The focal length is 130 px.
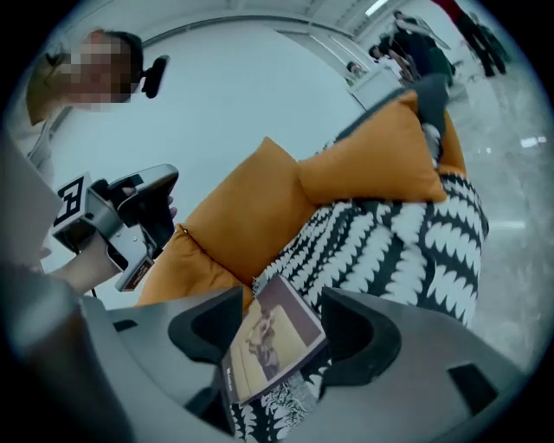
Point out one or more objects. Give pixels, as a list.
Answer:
- book (270, 344)

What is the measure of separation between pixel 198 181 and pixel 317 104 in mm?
1109

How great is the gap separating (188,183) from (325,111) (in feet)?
3.868

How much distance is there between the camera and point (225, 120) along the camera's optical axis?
633 millimetres

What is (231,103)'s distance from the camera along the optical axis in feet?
2.109

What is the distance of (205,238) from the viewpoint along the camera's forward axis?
0.391m

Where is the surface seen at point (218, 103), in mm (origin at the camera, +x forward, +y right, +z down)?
(615, -374, -731)

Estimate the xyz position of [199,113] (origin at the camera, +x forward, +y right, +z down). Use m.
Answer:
(0.579, -0.467, -0.631)

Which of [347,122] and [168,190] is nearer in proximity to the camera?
[168,190]

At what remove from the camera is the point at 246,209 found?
413 mm

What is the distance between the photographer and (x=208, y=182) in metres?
0.603

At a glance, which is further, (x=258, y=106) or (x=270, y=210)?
(x=258, y=106)

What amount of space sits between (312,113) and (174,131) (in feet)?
3.188

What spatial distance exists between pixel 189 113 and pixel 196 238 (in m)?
0.756

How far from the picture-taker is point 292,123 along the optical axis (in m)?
0.781

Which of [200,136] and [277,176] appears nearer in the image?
[277,176]

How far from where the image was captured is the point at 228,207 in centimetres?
40.5

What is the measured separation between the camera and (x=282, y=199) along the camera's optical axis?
435 millimetres
